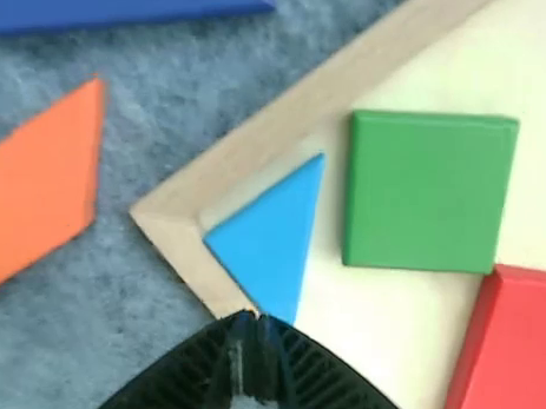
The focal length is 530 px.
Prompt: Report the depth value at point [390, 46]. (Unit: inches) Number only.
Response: 4.3

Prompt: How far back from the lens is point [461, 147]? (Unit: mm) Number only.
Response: 114

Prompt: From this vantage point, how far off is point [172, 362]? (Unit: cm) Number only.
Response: 10.0

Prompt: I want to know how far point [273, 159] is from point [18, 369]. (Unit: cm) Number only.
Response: 9.2

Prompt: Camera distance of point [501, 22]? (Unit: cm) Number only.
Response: 11.3

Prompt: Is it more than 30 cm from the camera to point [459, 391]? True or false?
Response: False.

